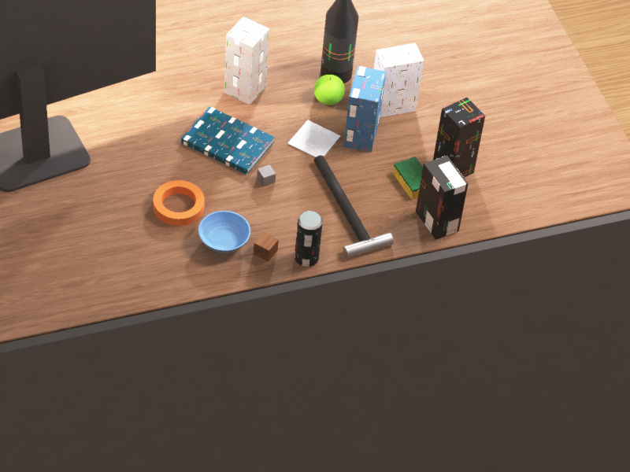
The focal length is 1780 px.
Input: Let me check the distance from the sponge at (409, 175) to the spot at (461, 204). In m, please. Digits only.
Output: 0.18
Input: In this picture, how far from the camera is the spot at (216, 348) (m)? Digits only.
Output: 3.51
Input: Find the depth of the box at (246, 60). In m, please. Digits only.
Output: 4.05
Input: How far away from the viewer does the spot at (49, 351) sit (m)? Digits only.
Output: 3.34
